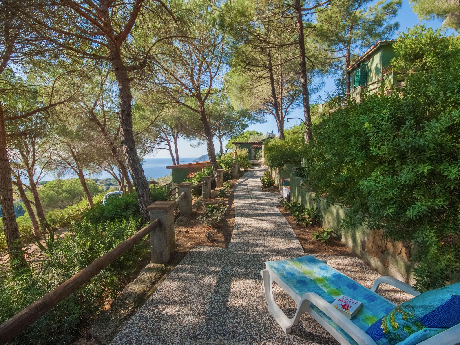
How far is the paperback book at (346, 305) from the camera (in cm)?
166.0
